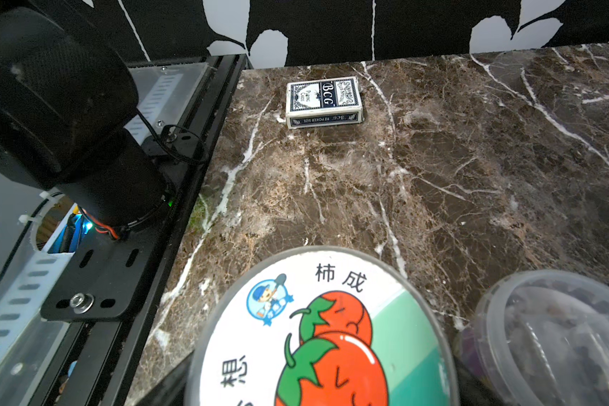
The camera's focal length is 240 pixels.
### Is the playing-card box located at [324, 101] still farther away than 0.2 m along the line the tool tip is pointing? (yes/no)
Yes.

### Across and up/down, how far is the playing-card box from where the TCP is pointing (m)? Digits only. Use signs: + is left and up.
(-0.006, 0.078)

